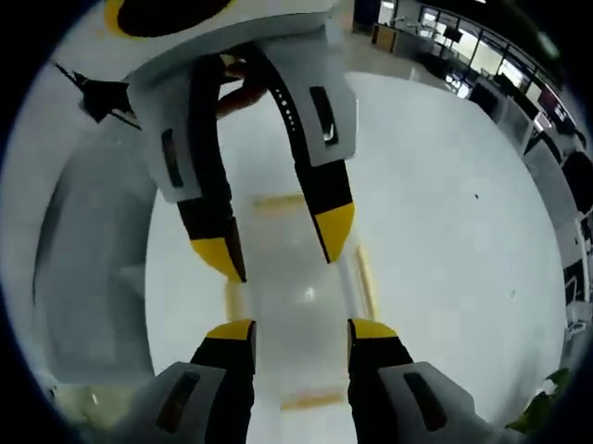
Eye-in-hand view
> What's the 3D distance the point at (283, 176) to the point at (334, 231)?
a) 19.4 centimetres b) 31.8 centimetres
a)
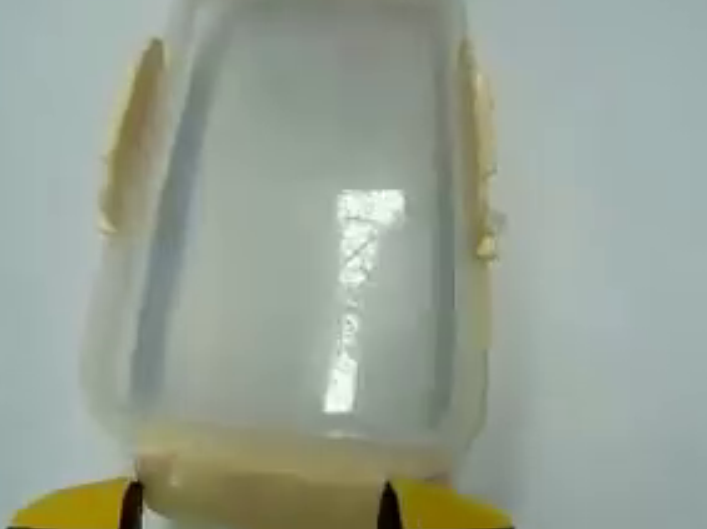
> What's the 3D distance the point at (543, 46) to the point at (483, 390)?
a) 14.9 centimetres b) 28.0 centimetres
a)
